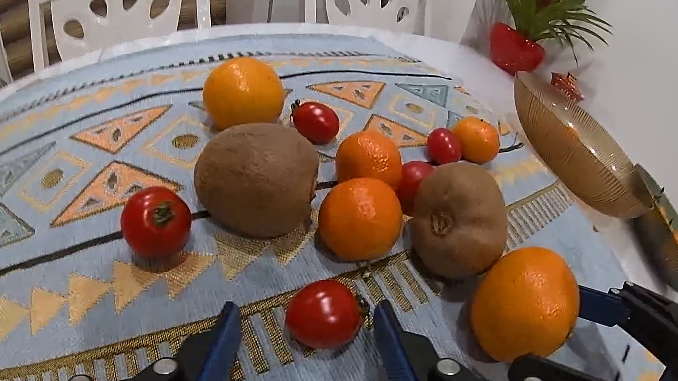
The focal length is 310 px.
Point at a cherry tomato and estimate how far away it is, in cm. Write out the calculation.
Location: (324, 314)
Endpoints: (285, 314), (362, 314)
Span in the image = 362 - 285 = 77 px
Real span ≈ 3.0 cm
Depth = focal length · real span / span in the image = 310 · 3.0 / 77 = 12.1 cm
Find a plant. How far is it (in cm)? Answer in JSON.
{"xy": [517, 49], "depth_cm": 49.3}
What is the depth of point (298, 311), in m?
0.113
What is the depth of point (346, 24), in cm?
55.6
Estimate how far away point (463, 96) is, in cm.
30.6
